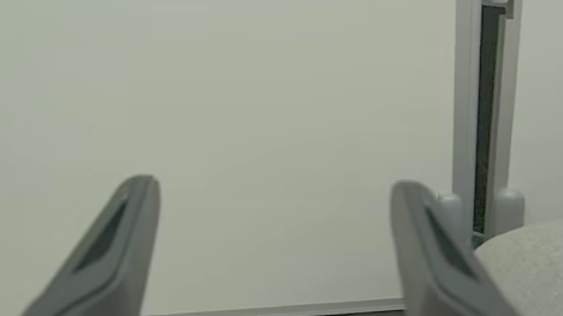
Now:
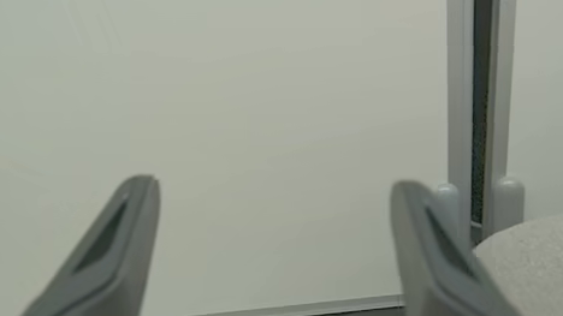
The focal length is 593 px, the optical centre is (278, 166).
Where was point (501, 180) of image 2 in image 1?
[502, 192]
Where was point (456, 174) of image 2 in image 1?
[460, 184]
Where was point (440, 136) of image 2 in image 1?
[446, 146]
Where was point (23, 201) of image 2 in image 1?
[48, 195]
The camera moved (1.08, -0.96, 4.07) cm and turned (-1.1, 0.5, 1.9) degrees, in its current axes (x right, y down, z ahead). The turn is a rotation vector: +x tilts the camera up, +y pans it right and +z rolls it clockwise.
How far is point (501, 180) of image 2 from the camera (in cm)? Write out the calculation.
Match in image 1: (502, 192)
Lens distortion: small
Corrected for the turn = (502, 192) rotated by (1.1, -0.5, -1.9) degrees = (497, 173)
Parallax in y = 173 - 180 = -7 px, too small to triangulate
Depth by eye ~ 75.6 cm
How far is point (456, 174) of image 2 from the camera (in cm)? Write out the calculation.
Match in image 1: (460, 184)
Lens distortion: small
Corrected for the turn = (460, 184) rotated by (1.1, -0.5, -1.9) degrees = (455, 167)
Parallax in y = 167 - 174 = -7 px, too small to triangulate
Depth by eye ~ 75.4 cm
